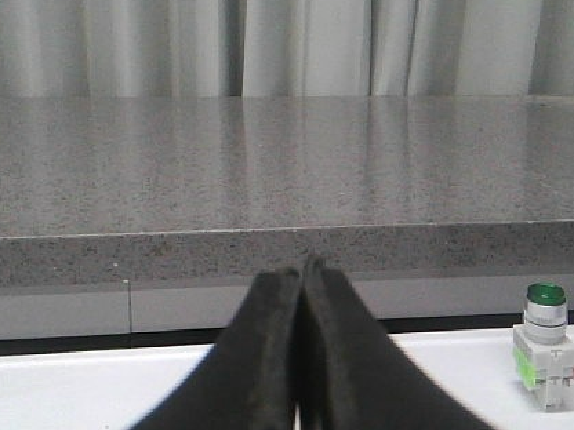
Is the point at [144, 330] nearer than 90 cm to the camera or not?
a: No
b: Yes
Answer: b
Depth estimate for the point at [351, 273], please.
a: 53.7 cm
b: 28.9 cm
Answer: a
Looking at this photo, what's the depth of the point at [374, 291]?
a: 108.7 cm
b: 14.8 cm
c: 55.9 cm
d: 28.8 cm
Answer: c
Report the depth value at the point at [468, 374].
a: 17.1 cm
b: 29.6 cm
c: 51.0 cm
Answer: c
Is the separation between the point at [145, 228] and the camera under 40 cm?
a: Yes
b: No
Answer: b
Tell me the distance from the camera to the point at [77, 272].
a: 32.5 cm
b: 51.7 cm
Answer: b
